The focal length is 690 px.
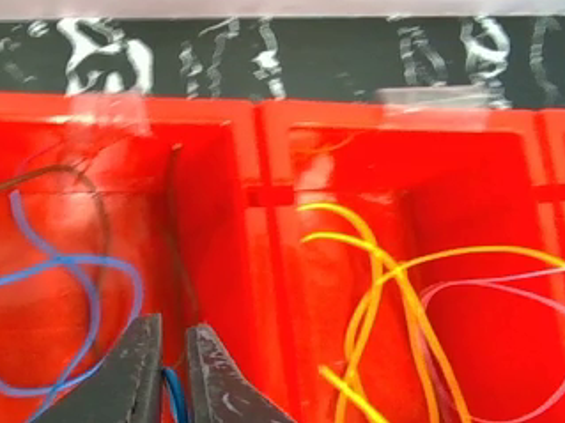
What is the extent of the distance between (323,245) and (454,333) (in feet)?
0.226

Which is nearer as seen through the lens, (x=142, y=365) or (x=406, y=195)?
(x=142, y=365)

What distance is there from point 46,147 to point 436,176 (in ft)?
0.575

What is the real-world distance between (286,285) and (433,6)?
218mm

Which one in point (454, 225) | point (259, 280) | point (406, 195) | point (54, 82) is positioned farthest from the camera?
point (406, 195)

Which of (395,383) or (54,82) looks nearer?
(54,82)

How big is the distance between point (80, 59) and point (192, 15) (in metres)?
0.059

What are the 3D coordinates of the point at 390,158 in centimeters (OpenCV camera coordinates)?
(4.3, -2.1, 28.9)

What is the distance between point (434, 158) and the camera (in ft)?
0.973

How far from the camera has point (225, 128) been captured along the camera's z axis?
0.236 metres

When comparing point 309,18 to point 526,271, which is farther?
point 309,18

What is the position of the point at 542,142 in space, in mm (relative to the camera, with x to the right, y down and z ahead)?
(101, -27, 289)

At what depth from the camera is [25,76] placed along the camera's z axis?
0.289 metres

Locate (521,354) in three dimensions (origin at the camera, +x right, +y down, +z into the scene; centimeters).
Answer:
(9.3, 5.7, 28.3)

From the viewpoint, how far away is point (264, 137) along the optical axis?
0.238m

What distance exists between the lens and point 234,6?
33.0 centimetres

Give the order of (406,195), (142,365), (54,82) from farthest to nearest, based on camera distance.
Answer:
(406,195), (54,82), (142,365)

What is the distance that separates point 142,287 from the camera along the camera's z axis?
0.924 feet

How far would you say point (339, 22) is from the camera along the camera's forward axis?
1.199 ft

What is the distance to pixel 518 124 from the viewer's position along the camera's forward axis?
286mm

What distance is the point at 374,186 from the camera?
0.325 meters

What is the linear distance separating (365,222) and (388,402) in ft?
0.274

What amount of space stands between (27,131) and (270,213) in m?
0.083
